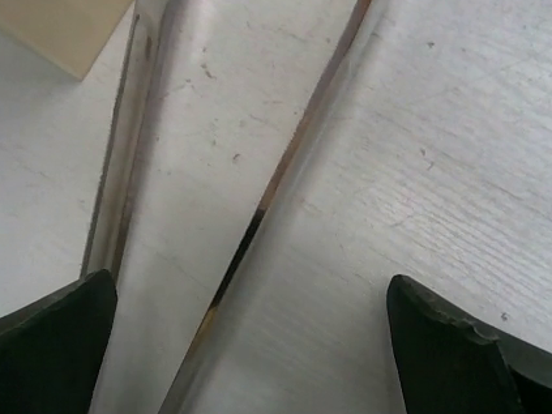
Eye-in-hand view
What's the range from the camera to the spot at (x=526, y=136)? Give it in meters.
0.154
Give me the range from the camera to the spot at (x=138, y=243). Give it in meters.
0.174
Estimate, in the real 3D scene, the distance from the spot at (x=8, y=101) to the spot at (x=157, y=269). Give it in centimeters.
9.1
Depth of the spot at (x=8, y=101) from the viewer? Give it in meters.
0.195
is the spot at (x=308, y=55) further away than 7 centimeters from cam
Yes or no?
Yes
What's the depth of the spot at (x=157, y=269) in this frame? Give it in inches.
6.7
